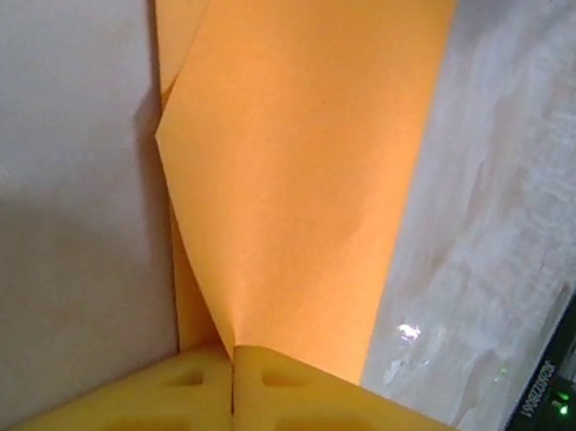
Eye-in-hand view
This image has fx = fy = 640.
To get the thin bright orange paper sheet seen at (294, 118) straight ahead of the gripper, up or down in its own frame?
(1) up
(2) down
(1)
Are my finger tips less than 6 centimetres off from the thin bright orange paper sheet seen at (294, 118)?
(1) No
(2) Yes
(2)
